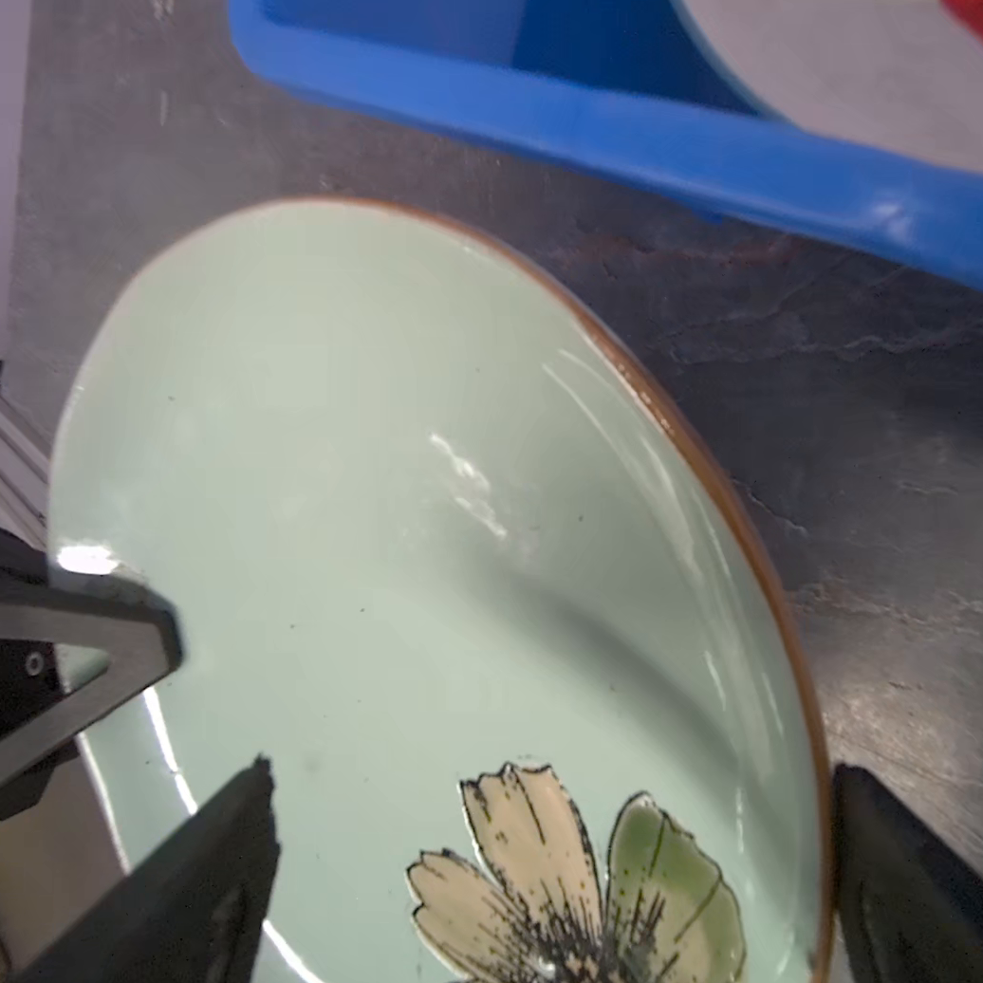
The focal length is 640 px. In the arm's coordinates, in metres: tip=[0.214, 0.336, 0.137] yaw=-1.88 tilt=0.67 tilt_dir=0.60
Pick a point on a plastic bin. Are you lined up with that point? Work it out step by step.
Plastic bin: at (811, 197)
Going straight down, the gripper lands at: (609, 735)
Error right in the image ≈ 0.031 m
Error up in the image ≈ 0.083 m
Image right, in the arm's axes = (cos(yaw), sin(yaw)) = (cos(-1.88), sin(-1.88)) = (-0.304, -0.953)
Image up, in the arm's axes = (-sin(yaw), cos(yaw)) = (0.953, -0.304)
Move = error right × image right + error up × image up = 0.031 × (-0.304, -0.953) + 0.083 × (0.953, -0.304) = (0.070, -0.055) m
Goal = tip + move = (0.214, 0.336) + (0.070, -0.055) = (0.284, 0.281) m
Distance to move = √(0.070² + (-0.055)²) = 0.089 m
Lined up (within 0.02 m)? 0.089 ≥ 0.02, so no
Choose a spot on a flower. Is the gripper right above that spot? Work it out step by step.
Flower: at (588, 955)
Going straight down, the gripper lands at: (609, 735)
Error right in the image ≈ -0.002 m
Error up in the image ≈ -0.039 m
Image right, in the arm's axes = (cos(yaw), sin(yaw)) = (cos(-1.88), sin(-1.88)) = (-0.304, -0.953)
Image up, in the arm's axes = (-sin(yaw), cos(yaw)) = (0.953, -0.304)
Move = error right × image right + error up × image up = -0.002 × (-0.304, -0.953) + (-0.039) × (0.953, -0.304) = (-0.037, 0.014) m
Goal = tip + move = (0.214, 0.336) + (-0.037, 0.014) = (0.177, 0.350) m
Distance to move = √((-0.037)² + 0.014²) = 0.040 m
Lined up (within 0.02 m)? 0.040 ≥ 0.02, so no
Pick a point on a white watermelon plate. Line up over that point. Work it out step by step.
White watermelon plate: at (911, 39)
Going straight down, the gripper lands at: (609, 735)
Error right in the image ≈ 0.041 m
Error up in the image ≈ 0.129 m
Image right, in the arm's axes = (cos(yaw), sin(yaw)) = (cos(-1.88), sin(-1.88)) = (-0.304, -0.953)
Image up, in the arm's axes = (-sin(yaw), cos(yaw)) = (0.953, -0.304)
Move = error right × image right + error up × image up = 0.041 × (-0.304, -0.953) + 0.129 × (0.953, -0.304) = (0.110, -0.078) m
Goal = tip + move = (0.214, 0.336) + (0.110, -0.078) = (0.324, 0.258) m
Distance to move = √(0.110² + (-0.078)²) = 0.135 m
Lined up before moving (within 0.02 m)? 0.135 ≥ 0.02, so no
